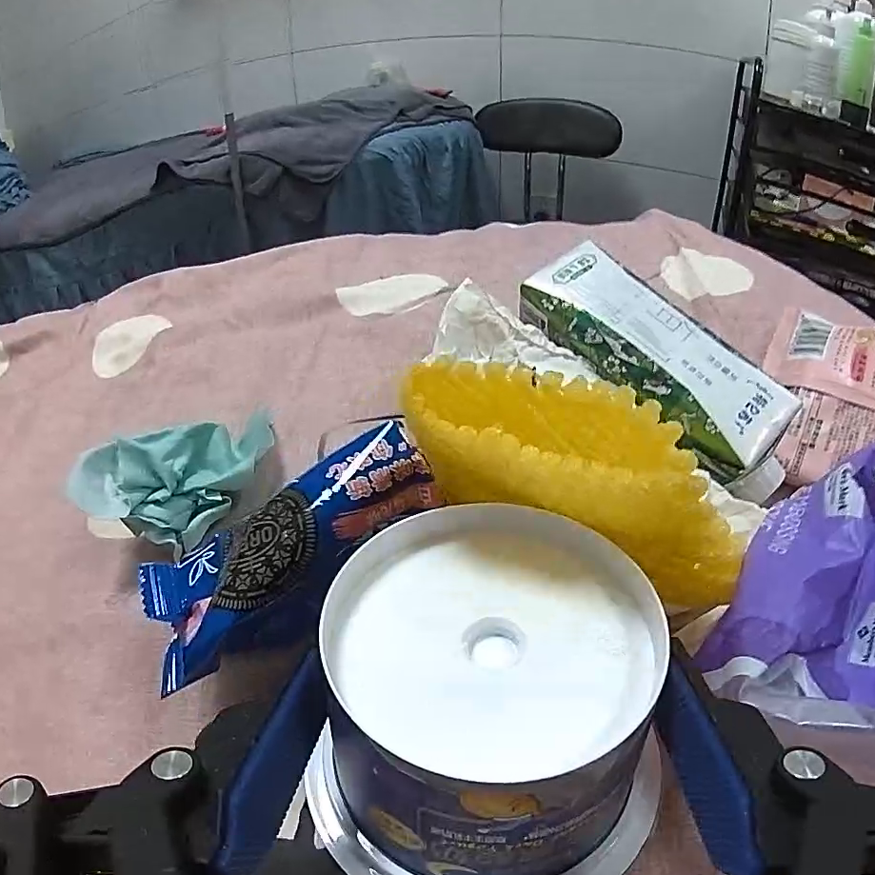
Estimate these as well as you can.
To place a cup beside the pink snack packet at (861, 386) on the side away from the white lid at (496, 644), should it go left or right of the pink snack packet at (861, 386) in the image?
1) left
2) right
2

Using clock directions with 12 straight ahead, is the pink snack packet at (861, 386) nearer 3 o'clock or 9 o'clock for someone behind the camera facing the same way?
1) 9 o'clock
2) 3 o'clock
2

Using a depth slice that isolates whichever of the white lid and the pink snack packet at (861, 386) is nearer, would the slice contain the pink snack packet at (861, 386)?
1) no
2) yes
1

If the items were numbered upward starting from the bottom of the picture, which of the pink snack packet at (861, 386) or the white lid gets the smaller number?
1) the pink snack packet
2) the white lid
2

